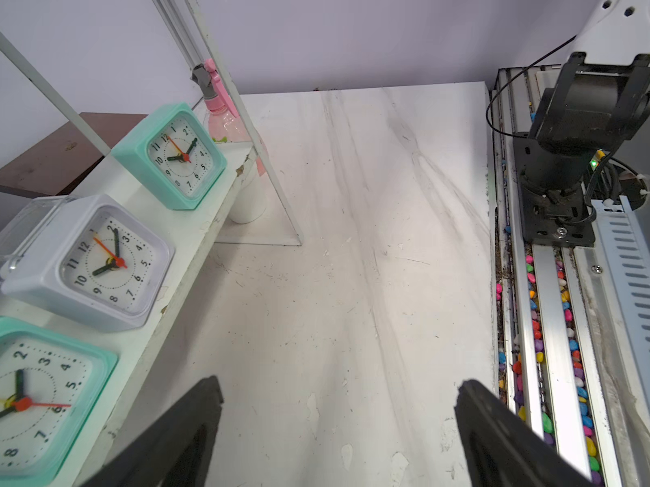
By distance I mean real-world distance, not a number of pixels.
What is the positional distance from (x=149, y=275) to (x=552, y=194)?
44.6cm

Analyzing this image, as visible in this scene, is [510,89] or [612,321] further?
[510,89]

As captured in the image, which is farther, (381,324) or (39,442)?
(381,324)

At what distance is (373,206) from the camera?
0.416 metres

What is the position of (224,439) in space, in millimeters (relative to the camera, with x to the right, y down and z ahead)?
(-102, 188, 290)

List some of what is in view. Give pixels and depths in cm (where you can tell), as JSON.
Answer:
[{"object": "counter", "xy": [359, 253], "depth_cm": 37.6}, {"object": "mint-green clock", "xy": [13, 401]}, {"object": "whitish-grey clock", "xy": [94, 261], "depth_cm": 16.9}]

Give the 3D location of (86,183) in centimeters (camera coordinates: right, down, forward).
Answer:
(-25.7, -6.2, 31.4)

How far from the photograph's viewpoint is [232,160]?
0.272 metres

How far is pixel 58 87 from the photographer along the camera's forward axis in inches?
19.79

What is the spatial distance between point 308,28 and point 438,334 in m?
0.639

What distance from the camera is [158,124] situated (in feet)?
0.684

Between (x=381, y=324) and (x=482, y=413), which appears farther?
(x=381, y=324)

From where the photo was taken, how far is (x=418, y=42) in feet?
1.809

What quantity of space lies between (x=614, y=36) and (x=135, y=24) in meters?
0.804

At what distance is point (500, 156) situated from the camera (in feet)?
1.357

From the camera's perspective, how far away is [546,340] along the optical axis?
0.870ft

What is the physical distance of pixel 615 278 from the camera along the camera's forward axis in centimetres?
27.6

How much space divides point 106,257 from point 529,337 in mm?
366
